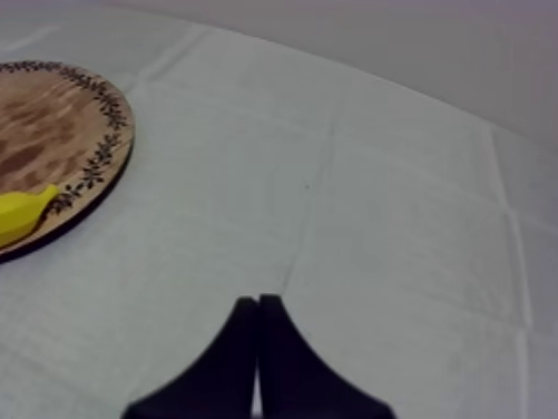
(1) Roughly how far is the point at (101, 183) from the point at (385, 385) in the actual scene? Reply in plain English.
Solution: 26.6cm
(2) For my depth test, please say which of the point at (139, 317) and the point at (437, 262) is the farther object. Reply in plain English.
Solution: The point at (437, 262) is more distant.
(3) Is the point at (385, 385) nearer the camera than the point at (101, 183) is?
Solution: yes
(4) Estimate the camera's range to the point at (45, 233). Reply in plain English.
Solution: 28.3cm, roughly.
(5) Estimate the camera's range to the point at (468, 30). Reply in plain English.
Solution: Looks like 54.0cm.
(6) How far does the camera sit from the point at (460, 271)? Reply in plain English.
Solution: 37.1cm, roughly.
